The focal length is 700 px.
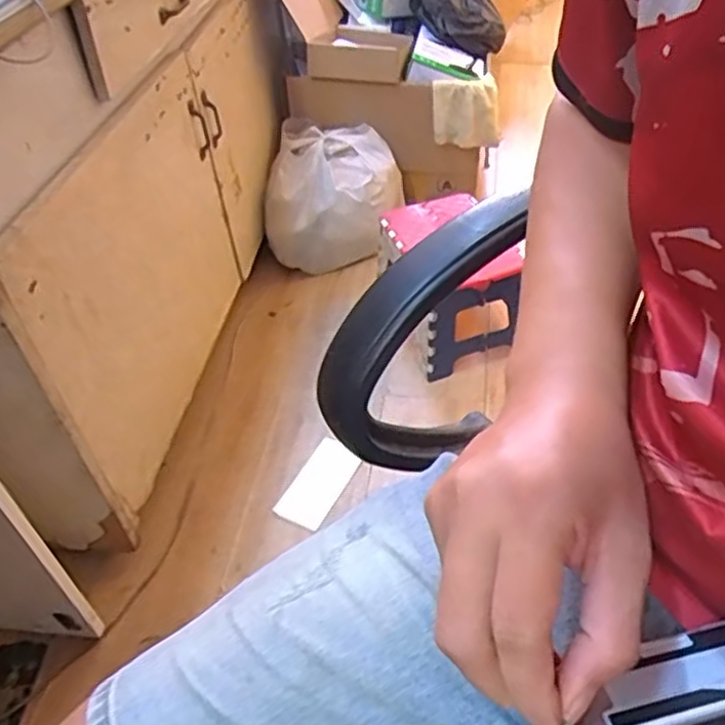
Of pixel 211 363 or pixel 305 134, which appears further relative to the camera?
pixel 305 134

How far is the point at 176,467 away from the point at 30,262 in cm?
50.1

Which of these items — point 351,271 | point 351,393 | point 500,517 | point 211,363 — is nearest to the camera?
point 500,517

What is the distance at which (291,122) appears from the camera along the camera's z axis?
1.600 meters

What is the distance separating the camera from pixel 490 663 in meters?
0.263

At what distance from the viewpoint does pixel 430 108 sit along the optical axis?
1554 millimetres

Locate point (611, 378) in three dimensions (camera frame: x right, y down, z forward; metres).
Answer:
(0.118, 0.008, 0.320)

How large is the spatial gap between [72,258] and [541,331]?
0.730 metres

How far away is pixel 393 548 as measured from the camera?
0.419 metres

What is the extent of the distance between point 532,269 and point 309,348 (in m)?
1.068

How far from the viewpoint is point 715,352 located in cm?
29.7

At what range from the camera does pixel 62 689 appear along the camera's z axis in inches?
39.35

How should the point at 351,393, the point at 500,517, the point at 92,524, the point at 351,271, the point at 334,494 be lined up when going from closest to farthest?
1. the point at 500,517
2. the point at 351,393
3. the point at 92,524
4. the point at 334,494
5. the point at 351,271

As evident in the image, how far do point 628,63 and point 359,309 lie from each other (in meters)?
0.264

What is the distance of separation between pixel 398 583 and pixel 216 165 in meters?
1.072

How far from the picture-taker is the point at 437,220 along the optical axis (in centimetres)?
133.8

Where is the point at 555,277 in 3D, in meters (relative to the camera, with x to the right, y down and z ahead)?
(0.105, -0.046, 0.368)

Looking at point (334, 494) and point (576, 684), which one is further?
point (334, 494)

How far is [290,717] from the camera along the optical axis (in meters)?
0.398

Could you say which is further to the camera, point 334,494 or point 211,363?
point 211,363

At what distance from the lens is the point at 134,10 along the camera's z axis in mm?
988

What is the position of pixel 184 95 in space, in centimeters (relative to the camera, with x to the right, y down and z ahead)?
(-29.1, -44.1, 116.8)

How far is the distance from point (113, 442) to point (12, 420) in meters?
0.187
